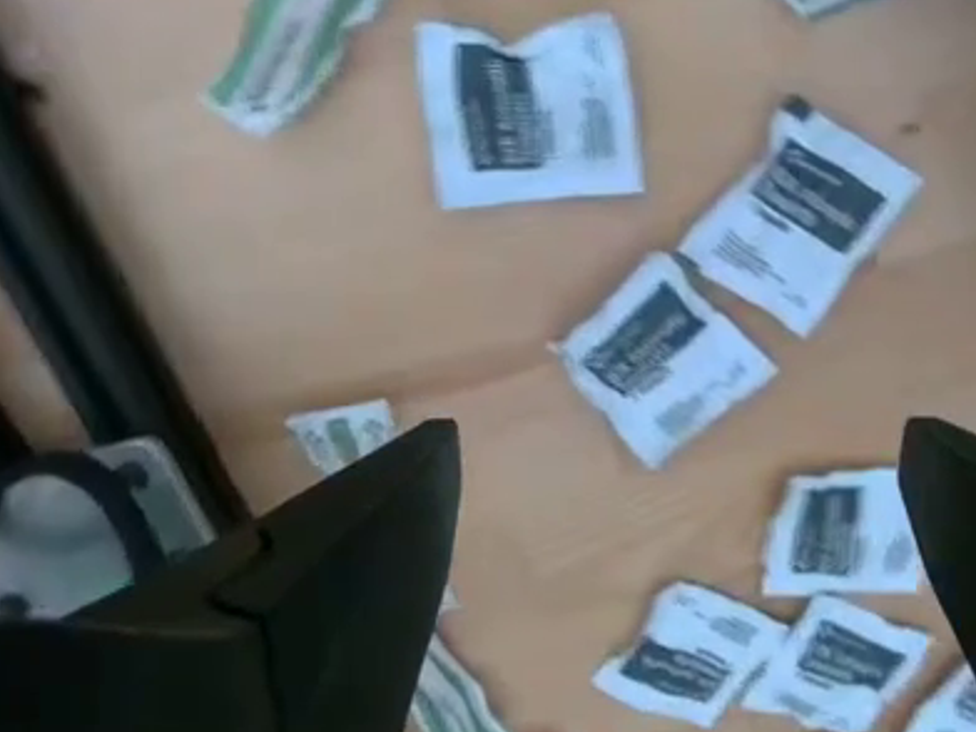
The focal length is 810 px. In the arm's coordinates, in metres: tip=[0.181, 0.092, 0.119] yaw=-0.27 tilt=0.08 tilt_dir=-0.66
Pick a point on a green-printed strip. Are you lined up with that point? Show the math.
Green-printed strip: at (267, 6)
Where the gripper would land: (608, 207)
Offset right in the picture ≈ -0.087 m
Offset up in the picture ≈ 0.054 m
Picture right, in the arm's axes = (cos(yaw), sin(yaw)) = (cos(-0.27), sin(-0.27)) = (0.964, -0.267)
Picture up, in the arm's axes = (-sin(yaw), cos(yaw)) = (0.267, 0.964)
Move = offset right · picture right + offset up · picture up = -0.087 · (0.964, -0.267) + 0.054 · (0.267, 0.964) = (-0.069, 0.075) m
New position = tip + move = (0.181, 0.092) + (-0.069, 0.075) = (0.112, 0.167) m
Distance to move = √((-0.069)² + 0.075²) = 0.102 m
Lined up (within 0.02 m)? 0.102 ≥ 0.02, so no
